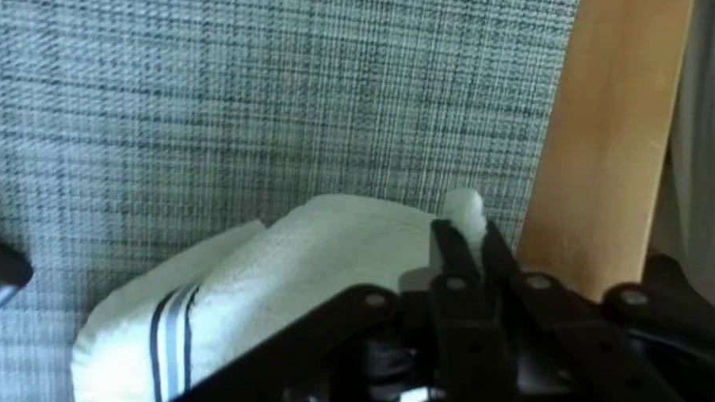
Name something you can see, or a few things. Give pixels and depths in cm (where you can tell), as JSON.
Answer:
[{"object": "desk", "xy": [613, 126], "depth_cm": 27.9}, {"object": "kitchen towel", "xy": [319, 244]}, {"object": "grey woven placemat", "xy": [247, 86], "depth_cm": 25.0}]

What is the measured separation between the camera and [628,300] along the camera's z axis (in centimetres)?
11.9

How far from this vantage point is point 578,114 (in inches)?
10.84

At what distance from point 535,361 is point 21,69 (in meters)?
0.224

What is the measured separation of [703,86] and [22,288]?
22.66 inches

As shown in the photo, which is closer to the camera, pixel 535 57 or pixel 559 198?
pixel 535 57

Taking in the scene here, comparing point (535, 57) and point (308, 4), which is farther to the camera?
point (535, 57)

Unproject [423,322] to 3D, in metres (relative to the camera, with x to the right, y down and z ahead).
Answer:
(0.014, 0.025, 0.123)

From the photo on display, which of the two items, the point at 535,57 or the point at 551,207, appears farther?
the point at 551,207

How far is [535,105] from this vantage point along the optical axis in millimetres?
272

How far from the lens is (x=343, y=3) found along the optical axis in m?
0.243

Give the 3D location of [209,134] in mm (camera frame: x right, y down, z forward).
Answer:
(-65, -29, 254)

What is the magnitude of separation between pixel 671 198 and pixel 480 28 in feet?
1.543

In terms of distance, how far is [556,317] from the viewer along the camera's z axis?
11.1 centimetres

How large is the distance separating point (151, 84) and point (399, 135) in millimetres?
110

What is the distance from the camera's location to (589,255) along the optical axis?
30.6cm

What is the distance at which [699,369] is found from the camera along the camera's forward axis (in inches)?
4.36

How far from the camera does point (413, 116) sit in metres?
0.266
